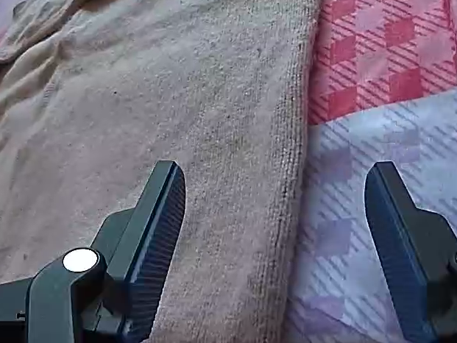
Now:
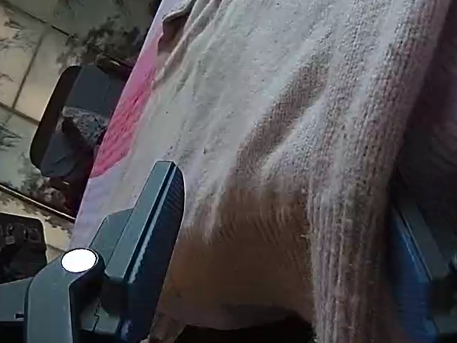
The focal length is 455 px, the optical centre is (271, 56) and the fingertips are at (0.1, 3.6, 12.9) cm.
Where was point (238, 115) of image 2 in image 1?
[56, 237]
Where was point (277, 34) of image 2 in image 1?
[100, 165]
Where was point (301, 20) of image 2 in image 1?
[126, 166]
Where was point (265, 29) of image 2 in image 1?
[88, 150]
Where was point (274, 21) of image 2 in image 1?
[98, 148]
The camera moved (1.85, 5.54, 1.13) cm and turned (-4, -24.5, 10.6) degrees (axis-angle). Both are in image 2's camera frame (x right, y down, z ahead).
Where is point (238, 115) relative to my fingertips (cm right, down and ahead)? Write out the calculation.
Same point in image 1: (56, 237)
Lens distortion: too large to triangulate
Estimated depth ~ 20.7 cm
Right of the camera = (x - centre x) * depth / focal length = (238 - 271) * 20.7 / 455 = -1.5 cm
Down from the camera = (y - centre y) * depth / focal length = (115 - 56) * 20.7 / 455 = 2.7 cm
Offset = (right, down, depth) - fingertips = (-1.5, 2.7, 20.7) - (0.1, 3.6, 12.9) = (-1.6, -0.9, 7.8) cm
Between the fingers? no
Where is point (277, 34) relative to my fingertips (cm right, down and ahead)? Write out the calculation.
Same point in image 1: (100, 165)
Lens distortion: too large to triangulate
Estimated depth ~ 21.2 cm
Right of the camera = (x - centre x) * depth / focal length = (277 - 271) * 21.2 / 455 = 0.3 cm
Down from the camera = (y - centre y) * depth / focal length = (34 - 56) * 21.2 / 455 = -1.0 cm
Offset = (right, down, depth) - fingertips = (0.3, -1.0, 21.2) - (0.1, 3.6, 12.9) = (0.2, -4.6, 8.3) cm
Between the fingers? no
